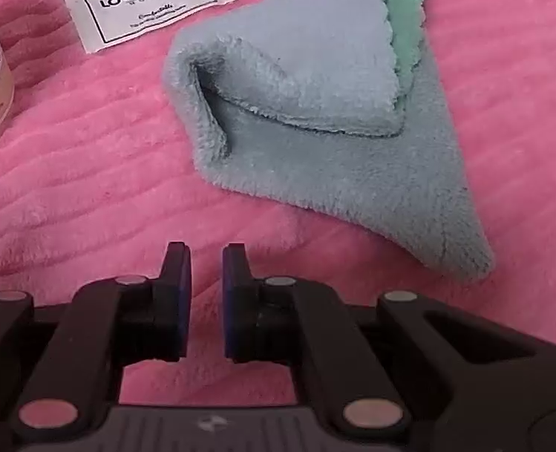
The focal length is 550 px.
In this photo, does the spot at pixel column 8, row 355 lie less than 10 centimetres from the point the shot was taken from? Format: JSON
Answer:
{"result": true}
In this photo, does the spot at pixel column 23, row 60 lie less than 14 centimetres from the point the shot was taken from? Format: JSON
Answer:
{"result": false}
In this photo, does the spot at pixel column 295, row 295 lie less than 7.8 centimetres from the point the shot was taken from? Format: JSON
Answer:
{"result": false}
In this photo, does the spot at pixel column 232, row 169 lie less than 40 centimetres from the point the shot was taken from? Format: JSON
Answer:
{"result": true}
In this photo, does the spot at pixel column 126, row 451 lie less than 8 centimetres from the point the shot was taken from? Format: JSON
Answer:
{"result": true}
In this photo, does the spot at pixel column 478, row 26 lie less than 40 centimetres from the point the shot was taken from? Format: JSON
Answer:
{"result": true}
